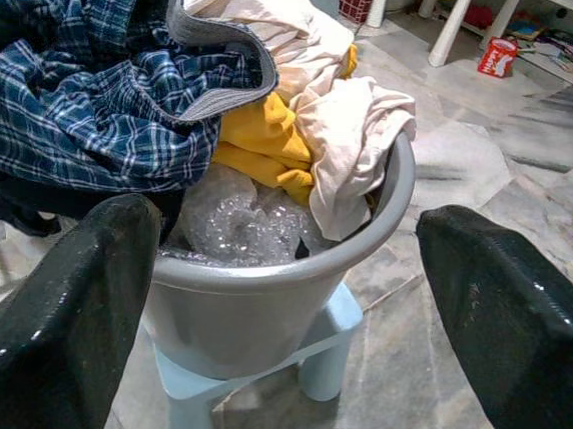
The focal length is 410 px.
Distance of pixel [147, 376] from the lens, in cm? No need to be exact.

Estimated at 82 cm.

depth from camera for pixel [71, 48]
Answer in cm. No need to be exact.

That's 29 cm.

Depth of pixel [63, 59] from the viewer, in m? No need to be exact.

It's roughly 0.29 m from the lens.

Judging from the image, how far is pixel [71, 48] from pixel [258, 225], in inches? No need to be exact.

They're about 7 in apart.

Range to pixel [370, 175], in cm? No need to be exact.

Depth: 37 cm.

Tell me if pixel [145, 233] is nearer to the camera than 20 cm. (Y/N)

Y

